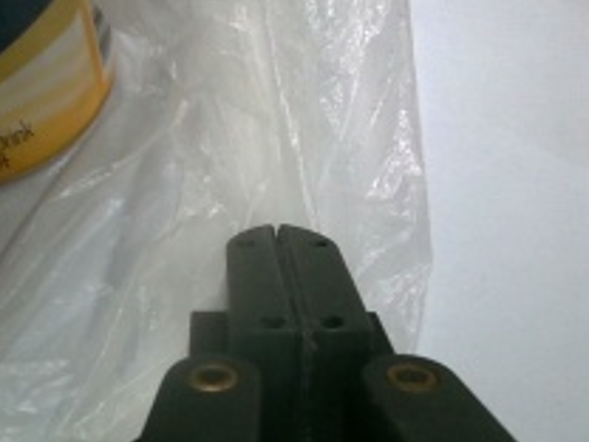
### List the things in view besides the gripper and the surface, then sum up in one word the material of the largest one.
Plastic

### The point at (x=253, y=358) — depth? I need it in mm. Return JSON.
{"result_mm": 80}

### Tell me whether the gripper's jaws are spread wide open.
No, they're nearly closed.

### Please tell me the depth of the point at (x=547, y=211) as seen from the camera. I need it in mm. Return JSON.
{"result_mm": 140}

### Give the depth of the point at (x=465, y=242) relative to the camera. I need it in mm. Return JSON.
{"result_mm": 133}

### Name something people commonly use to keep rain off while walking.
An umbrella

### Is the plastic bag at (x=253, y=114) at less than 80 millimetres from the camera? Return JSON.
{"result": false}

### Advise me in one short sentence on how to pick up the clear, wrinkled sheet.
Pinch a raised fold gently and lift slowly, since the thin plastic can slip or tear.

